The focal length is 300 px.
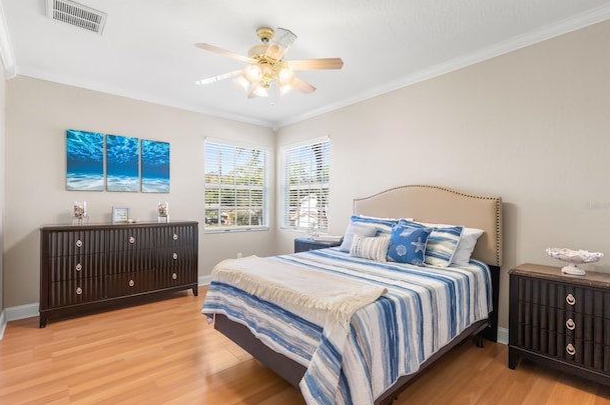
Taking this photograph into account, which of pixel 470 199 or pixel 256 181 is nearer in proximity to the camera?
pixel 470 199

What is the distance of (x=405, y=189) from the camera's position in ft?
11.1

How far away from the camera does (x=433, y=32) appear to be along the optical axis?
2.55 meters

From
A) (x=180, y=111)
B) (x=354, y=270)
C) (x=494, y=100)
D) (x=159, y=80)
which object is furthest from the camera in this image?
(x=180, y=111)

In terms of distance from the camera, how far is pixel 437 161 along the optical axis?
322cm

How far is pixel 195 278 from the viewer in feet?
13.0

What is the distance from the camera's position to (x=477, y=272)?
2462 millimetres

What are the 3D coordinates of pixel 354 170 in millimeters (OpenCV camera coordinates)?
(654, -427, 4074)

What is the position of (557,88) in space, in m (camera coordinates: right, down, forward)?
(2.04, -0.92, 2.50)

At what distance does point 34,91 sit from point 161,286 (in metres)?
2.54

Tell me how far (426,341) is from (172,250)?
3077 mm

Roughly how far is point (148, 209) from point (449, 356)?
12.3 feet

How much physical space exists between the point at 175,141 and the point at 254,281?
118 inches

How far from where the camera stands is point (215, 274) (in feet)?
7.95

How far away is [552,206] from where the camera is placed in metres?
2.50

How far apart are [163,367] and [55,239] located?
72.2 inches

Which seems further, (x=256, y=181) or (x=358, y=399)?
(x=256, y=181)

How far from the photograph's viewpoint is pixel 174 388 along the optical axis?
1966mm

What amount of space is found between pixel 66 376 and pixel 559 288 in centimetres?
348

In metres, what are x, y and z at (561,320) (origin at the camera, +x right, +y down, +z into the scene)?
(1.77, 0.82, 2.12)

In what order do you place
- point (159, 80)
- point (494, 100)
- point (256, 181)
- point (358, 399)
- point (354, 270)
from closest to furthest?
point (358, 399), point (354, 270), point (494, 100), point (159, 80), point (256, 181)

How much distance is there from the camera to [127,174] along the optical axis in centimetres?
382

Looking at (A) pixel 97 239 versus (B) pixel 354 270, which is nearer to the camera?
(B) pixel 354 270
